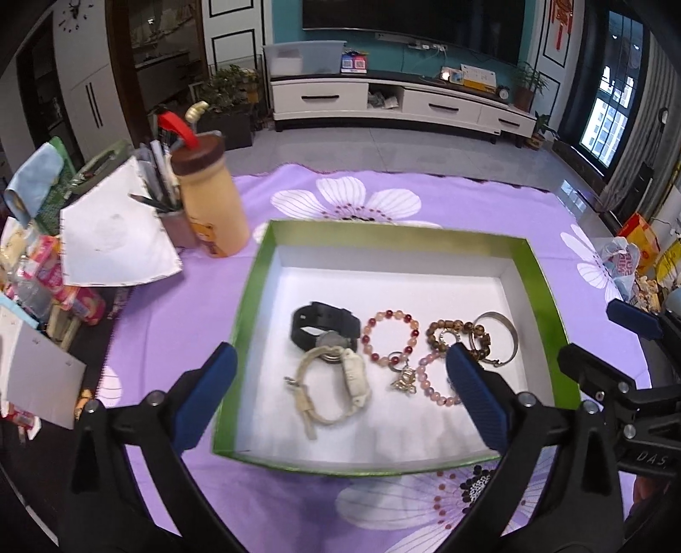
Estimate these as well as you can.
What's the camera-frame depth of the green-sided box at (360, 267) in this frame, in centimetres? Roughly 28.7 cm.
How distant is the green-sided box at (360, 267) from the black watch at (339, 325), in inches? Best guess: 4.3 in.
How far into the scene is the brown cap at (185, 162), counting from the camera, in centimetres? It's about 20.5 cm away.
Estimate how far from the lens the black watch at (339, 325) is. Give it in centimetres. Maybe 18.9 cm.
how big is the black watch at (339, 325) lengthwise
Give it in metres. Maybe 0.054 m.
